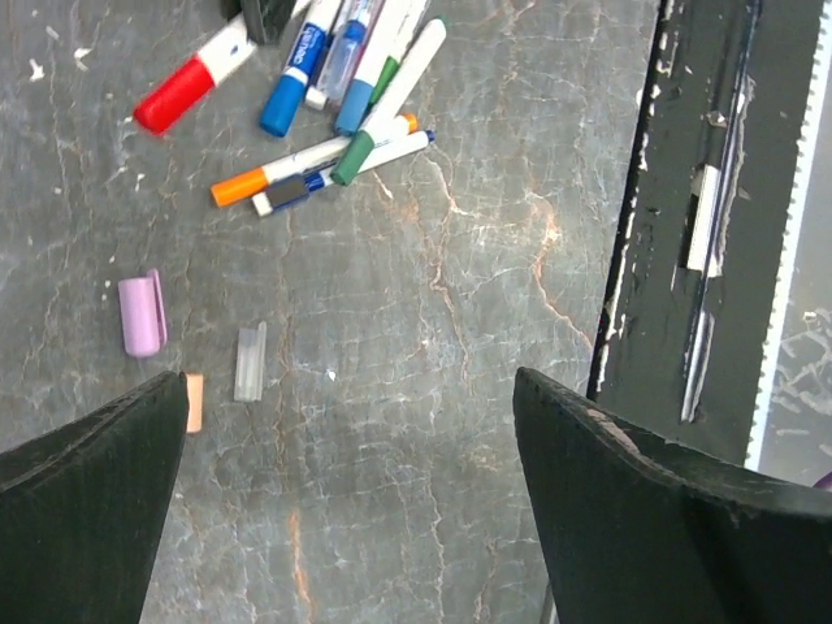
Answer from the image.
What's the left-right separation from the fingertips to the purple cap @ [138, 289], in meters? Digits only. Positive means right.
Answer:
-0.107
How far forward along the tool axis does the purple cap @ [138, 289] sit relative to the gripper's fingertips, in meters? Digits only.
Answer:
0.110
